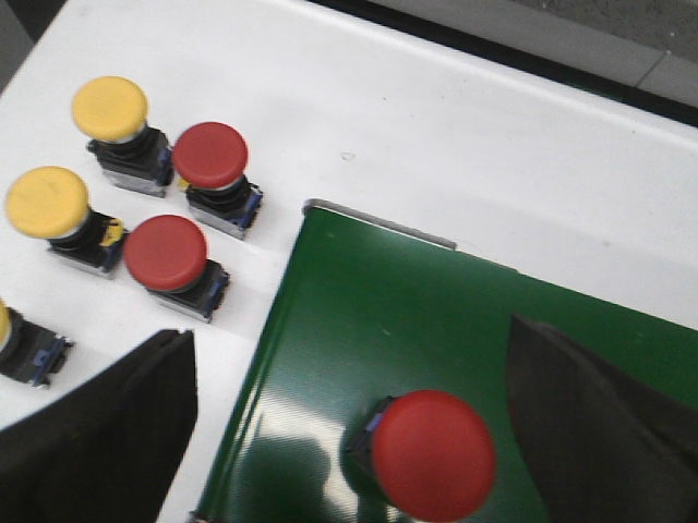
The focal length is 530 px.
Input: Tell me how far into the scene the red mushroom-head push button at 433,454 sits, measured from the camera. Answer in a sentence.
Output: The scene depth at the red mushroom-head push button at 433,454 is 15.9 centimeters.
Input: Estimate the camera's range to the green conveyor belt at 435,328. Answer in a sentence.
Output: The depth of the green conveyor belt at 435,328 is 25.6 centimeters.
Input: Answer this for the image: pixel 652,199 closer to the camera than pixel 189,270?
Output: no
Input: I'd like to know the distance between pixel 652,199 and the red mushroom-head push button at 433,454. Answer in a sentence.
Output: The vector from pixel 652,199 to the red mushroom-head push button at 433,454 has a length of 29.5 centimeters.
Input: the depth at pixel 271,412? Answer in a sentence.
Output: In camera coordinates, pixel 271,412 has a depth of 23.6 centimeters.
